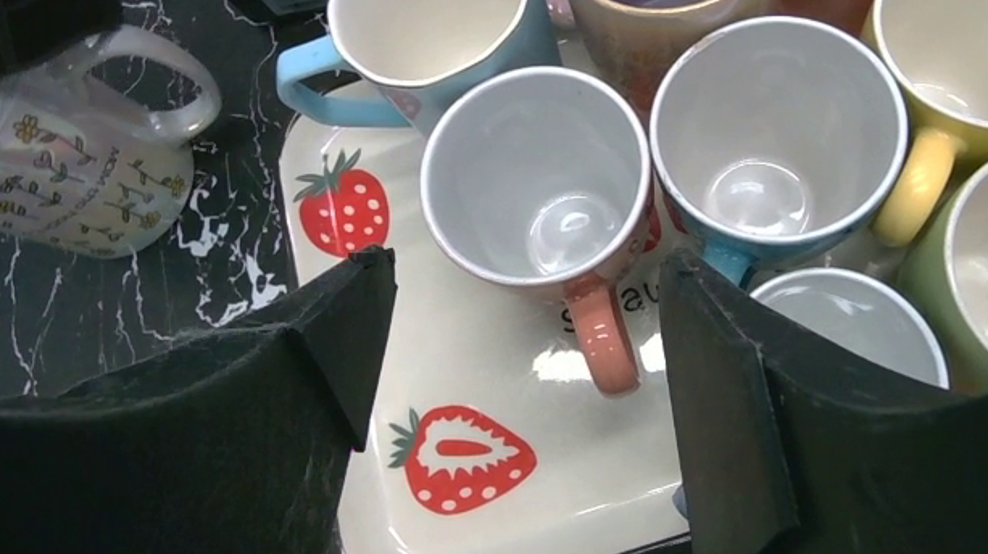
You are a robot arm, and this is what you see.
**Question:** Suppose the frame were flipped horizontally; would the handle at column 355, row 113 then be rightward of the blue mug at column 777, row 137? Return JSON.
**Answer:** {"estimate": "yes"}

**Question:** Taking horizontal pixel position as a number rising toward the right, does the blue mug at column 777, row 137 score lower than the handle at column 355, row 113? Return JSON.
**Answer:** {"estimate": "no"}

